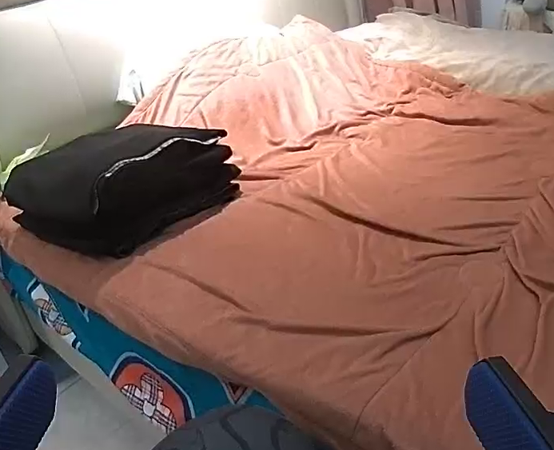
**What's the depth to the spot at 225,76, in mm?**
1060

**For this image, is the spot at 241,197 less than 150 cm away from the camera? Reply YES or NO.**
YES

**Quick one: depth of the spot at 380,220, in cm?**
62.0

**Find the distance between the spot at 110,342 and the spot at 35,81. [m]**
0.684

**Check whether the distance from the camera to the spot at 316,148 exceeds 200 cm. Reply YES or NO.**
NO

